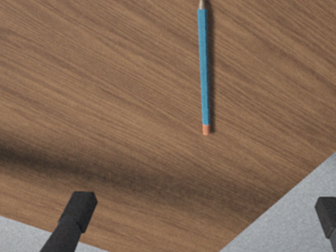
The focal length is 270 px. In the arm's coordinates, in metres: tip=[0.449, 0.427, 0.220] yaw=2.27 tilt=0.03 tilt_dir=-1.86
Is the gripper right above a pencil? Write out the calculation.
Pencil: pixel (204, 64)
Going straight down, the gripper lands at: (211, 73)
Gap right in the image ≈ -0.007 m
Gap up in the image ≈ 0.011 m
Image right, in the arm's axes = (cos(yaw), sin(yaw)) = (cos(2.27), sin(2.27)) = (-0.644, 0.765)
Image up, in the arm's axes = (-sin(yaw), cos(yaw)) = (-0.765, -0.644)
Move = gap right × image right + gap up × image up = -0.007 × (-0.644, 0.765) + 0.011 × (-0.765, -0.644) = (-0.004, -0.012) m
New position = tip + move = (0.449, 0.427) + (-0.004, -0.012) = (0.445, 0.415) m
Length of the move = √((-0.004)² + (-0.012)²) = 0.013 m
Lined up (within 0.02 m)? 0.013 < 0.02, so yes
